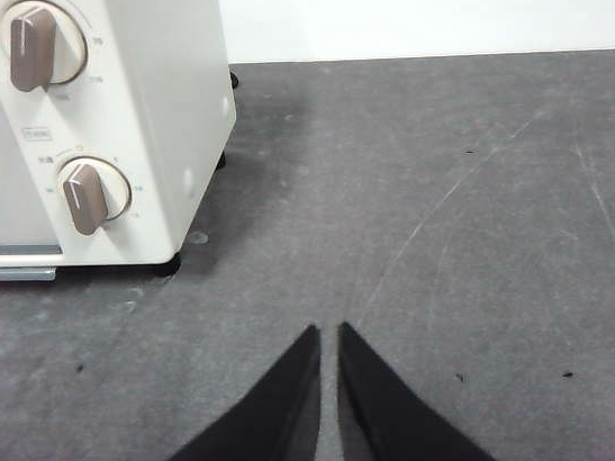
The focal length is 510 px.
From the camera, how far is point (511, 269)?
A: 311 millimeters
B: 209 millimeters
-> A
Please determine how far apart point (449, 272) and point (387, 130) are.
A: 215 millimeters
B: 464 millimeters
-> A
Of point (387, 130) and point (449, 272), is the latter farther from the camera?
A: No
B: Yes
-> A
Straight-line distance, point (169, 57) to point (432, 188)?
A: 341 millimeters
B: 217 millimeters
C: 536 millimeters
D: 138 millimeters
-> B
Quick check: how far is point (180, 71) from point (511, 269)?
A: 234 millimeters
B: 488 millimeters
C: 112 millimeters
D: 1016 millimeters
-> A
